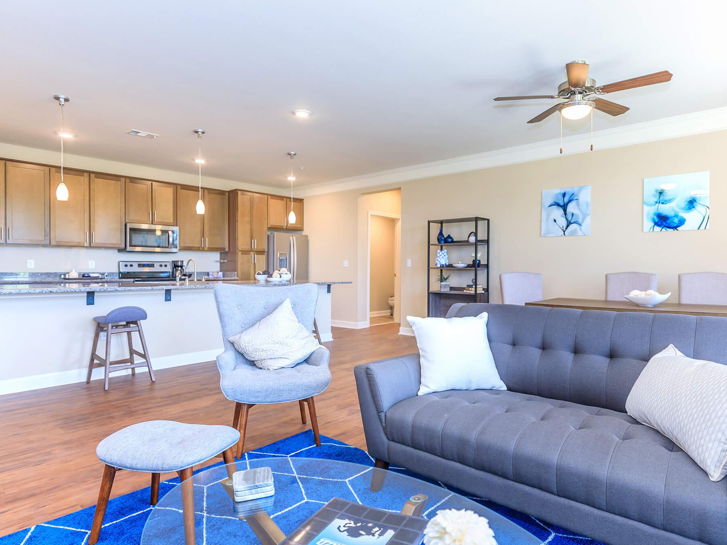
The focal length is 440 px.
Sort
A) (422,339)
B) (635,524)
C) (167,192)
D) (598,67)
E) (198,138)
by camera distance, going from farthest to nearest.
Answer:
1. (167,192)
2. (198,138)
3. (598,67)
4. (422,339)
5. (635,524)

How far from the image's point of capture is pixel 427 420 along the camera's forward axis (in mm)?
1891

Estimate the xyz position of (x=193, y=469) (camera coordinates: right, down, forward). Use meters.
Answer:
(-0.83, 0.98, 2.29)

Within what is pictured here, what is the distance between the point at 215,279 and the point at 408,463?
5705 mm

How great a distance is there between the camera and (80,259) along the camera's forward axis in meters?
6.66

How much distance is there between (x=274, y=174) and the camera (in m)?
7.35

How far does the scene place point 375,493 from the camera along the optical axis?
54.1 inches

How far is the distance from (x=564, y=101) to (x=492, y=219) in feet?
8.02

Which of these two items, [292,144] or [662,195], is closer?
[662,195]

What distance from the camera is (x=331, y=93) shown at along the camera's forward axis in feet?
12.9

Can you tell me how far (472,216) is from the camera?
5.91m

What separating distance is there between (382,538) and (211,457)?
2.50ft

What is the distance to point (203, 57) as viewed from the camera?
336cm

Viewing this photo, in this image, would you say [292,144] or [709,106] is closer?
[709,106]

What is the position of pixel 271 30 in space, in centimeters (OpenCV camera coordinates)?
(-57, -155, 296)

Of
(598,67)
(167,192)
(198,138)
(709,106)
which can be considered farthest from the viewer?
(167,192)

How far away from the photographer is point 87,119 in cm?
489

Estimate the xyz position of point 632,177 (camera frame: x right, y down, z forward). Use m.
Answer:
(2.90, -1.02, 4.52)

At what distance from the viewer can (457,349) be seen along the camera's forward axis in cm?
225

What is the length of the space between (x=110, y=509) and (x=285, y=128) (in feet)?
12.8

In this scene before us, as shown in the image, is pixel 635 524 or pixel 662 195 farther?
pixel 662 195

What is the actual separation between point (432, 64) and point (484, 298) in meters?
3.36

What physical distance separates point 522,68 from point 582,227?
2285 millimetres
